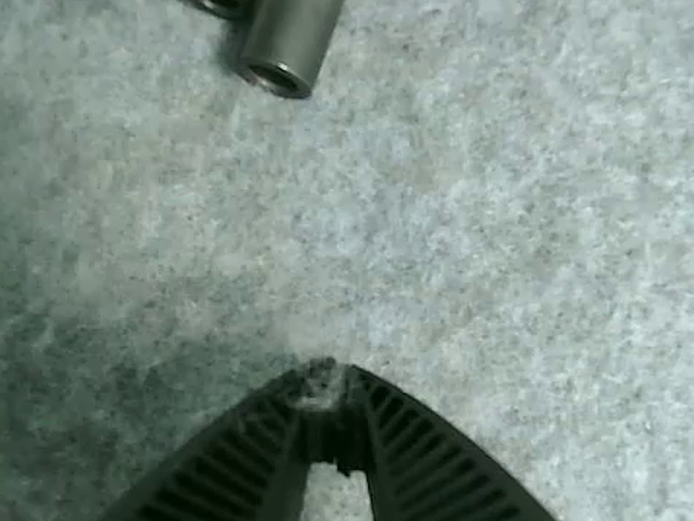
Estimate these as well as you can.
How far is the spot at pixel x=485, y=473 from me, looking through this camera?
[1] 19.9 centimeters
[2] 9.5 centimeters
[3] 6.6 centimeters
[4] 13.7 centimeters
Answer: [2]
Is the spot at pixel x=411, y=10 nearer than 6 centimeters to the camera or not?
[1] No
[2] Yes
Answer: [1]
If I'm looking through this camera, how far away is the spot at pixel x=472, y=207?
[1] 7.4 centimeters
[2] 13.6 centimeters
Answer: [2]
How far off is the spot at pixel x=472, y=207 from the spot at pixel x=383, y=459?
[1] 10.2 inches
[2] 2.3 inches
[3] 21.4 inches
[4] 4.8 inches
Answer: [2]
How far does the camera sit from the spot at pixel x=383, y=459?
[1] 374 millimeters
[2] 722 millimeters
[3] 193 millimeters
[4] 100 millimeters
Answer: [4]
